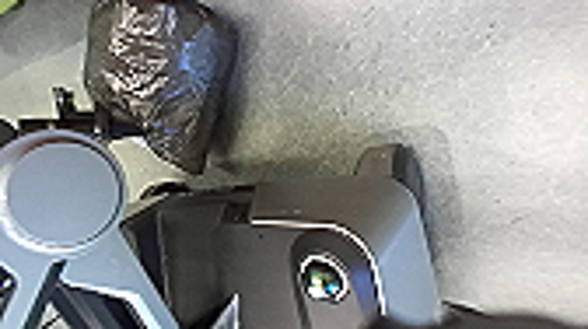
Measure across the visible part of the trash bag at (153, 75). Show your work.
Actual span ≈ 22.8 cm
Endpoints: (90, 58), (218, 94)
Apparent span = √((218 − 90)² + (94 − 58)²) = 133 px
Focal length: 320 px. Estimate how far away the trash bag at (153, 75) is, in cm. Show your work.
Depth = focal length × actual span ÷ apparent span = 320 × 22.8 ÷ 133 = 54.9 cm
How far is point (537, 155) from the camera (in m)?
0.434
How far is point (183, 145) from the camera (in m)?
0.606
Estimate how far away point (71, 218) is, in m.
0.272
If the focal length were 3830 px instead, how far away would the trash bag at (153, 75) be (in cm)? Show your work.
Depth = focal length × actual span ÷ apparent span = 3830 × 22.8 ÷ 133 = 656.6 cm
